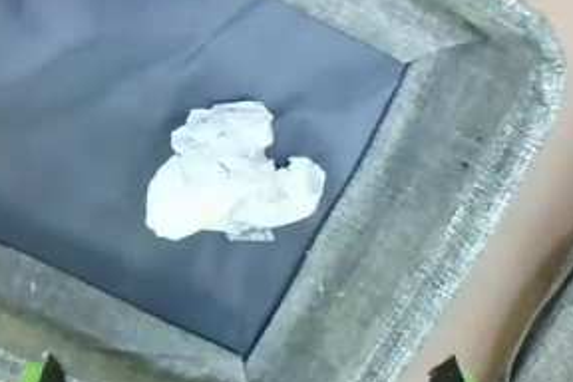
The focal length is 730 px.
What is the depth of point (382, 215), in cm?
32.2
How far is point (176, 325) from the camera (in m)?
0.34
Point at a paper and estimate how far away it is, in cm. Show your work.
Position in the image: (221, 184)
Edge pixels: (158, 171), (323, 171)
Apparent size = 323 − 158 = 165 px
Physical size ≈ 7.3 cm
Depth = focal length × physical size / apparent size = 730 × 7.3 / 165 = 32.3 cm
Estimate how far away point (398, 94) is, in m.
0.31
